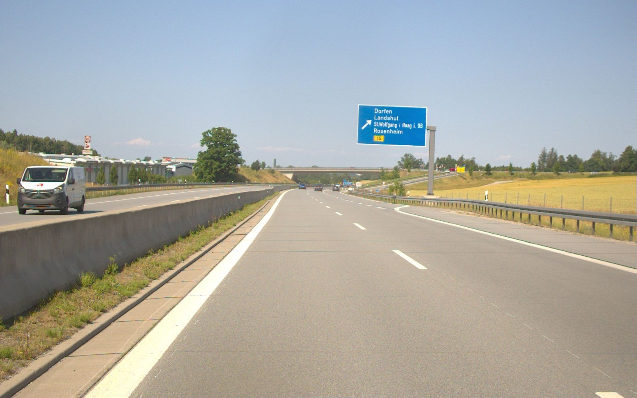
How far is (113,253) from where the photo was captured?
17.8m

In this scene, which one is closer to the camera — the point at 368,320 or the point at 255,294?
the point at 368,320

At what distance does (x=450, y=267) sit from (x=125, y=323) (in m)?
9.26

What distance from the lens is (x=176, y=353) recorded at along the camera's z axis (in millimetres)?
10117

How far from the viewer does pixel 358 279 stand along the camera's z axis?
18.1 m

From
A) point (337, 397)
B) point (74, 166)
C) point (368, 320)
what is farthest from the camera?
point (74, 166)

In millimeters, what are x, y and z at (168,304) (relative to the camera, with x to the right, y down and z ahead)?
(-1873, 1377, 14399)

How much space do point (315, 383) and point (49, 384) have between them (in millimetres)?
2054

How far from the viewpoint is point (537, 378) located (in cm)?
896

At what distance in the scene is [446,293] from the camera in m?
15.7

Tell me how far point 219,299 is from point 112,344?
3894 mm

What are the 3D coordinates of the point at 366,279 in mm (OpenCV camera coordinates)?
(789, 1329, 18008)

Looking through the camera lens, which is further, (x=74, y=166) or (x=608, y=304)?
(x=74, y=166)

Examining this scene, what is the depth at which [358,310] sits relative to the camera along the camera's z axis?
13.7 meters

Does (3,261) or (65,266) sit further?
(65,266)

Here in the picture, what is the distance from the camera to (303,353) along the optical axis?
1016 cm

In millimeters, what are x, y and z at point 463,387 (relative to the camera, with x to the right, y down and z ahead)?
(1112, 1452, 8608)

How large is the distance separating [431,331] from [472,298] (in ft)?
11.3

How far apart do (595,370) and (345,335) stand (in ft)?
9.28

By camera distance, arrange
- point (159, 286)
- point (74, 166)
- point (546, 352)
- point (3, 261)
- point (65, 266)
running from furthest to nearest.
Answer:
1. point (74, 166)
2. point (159, 286)
3. point (65, 266)
4. point (3, 261)
5. point (546, 352)

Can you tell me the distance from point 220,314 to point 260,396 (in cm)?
496

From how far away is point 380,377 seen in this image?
29.4 ft

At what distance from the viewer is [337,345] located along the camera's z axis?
421 inches
